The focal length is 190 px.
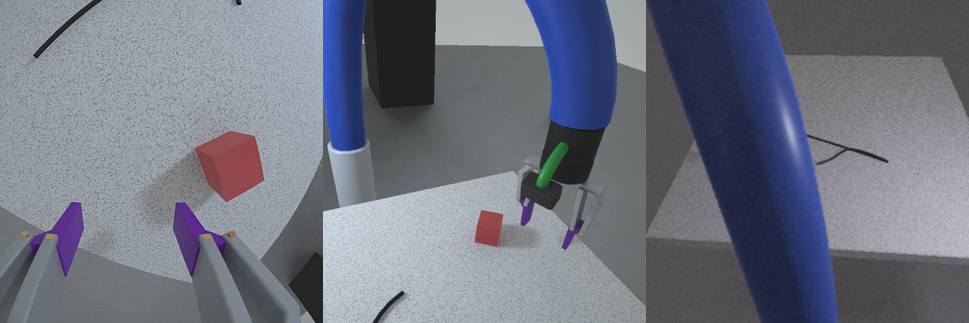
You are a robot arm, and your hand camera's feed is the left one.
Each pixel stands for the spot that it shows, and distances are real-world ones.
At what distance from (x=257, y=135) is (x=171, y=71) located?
10.6 cm

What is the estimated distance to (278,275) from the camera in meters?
1.280

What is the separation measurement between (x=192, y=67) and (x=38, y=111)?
142 millimetres

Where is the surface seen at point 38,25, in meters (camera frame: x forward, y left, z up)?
(0.113, 0.108, 0.132)

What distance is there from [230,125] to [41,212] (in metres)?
0.208

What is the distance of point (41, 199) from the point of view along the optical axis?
6.08 inches

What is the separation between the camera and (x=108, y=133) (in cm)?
15.1

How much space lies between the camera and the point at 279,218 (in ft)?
0.689

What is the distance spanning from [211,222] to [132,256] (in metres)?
0.094

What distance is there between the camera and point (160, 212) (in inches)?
6.96

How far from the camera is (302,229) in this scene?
1160mm

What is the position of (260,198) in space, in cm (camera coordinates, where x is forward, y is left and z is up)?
(19.4, -11.7, -4.1)

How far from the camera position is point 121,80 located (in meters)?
0.142

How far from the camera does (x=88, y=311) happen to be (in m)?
1.044

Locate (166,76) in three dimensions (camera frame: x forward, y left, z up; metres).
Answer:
(0.147, -0.006, 0.073)

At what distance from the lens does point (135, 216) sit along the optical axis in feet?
0.570

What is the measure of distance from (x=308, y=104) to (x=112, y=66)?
23.1 cm

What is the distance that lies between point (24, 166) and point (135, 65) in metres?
0.140
